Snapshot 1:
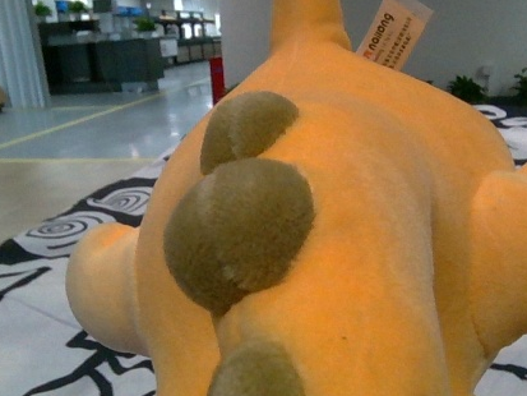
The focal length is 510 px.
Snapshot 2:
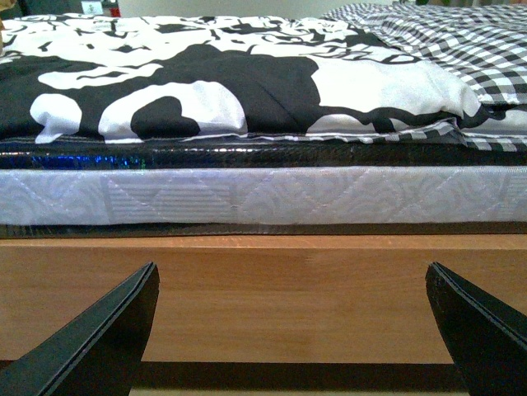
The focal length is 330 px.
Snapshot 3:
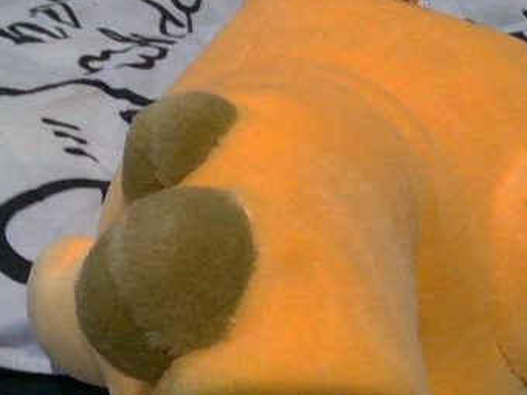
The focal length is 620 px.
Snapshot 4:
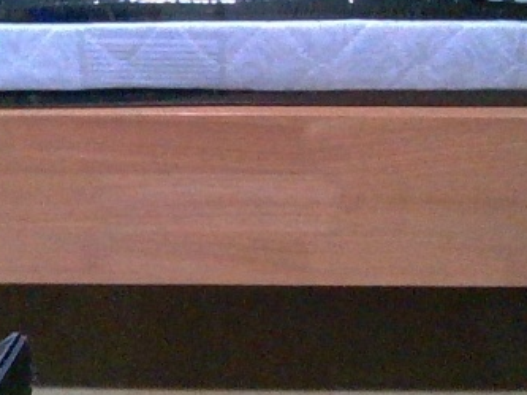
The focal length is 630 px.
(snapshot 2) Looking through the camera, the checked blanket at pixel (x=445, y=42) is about 44.4 centimetres away.
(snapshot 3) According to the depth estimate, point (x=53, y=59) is 42.1 centimetres from the camera.
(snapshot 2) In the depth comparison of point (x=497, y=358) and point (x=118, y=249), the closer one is point (x=497, y=358).
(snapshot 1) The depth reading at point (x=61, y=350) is 39.1 centimetres.
